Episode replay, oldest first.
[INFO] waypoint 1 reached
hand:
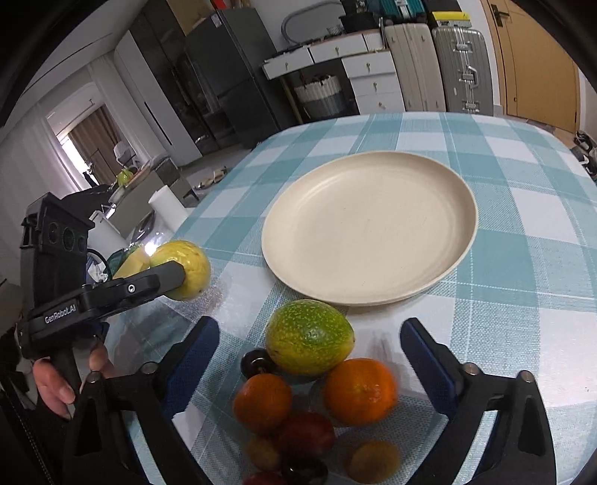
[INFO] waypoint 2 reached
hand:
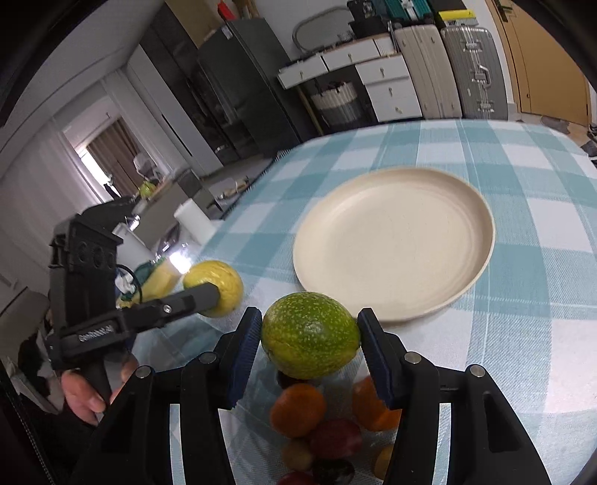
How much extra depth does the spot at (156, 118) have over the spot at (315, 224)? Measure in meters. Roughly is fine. Around 2.04 m
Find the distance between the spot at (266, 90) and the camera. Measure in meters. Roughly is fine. Around 1.54 m
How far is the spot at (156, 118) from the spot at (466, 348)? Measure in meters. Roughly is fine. Around 3.82 m
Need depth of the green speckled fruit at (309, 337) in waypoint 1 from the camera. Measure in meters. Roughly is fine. Around 0.12 m
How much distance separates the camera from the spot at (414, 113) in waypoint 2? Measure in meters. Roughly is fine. Around 1.26 m
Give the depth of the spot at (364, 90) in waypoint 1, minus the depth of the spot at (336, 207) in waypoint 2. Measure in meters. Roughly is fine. 0.99 m
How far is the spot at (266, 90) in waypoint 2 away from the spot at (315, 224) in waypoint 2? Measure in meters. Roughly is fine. Around 1.92 m
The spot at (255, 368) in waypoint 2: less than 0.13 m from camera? Nope
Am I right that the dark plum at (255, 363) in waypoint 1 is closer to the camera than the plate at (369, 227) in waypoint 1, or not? Yep
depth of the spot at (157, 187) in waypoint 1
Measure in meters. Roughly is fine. Around 1.01 m
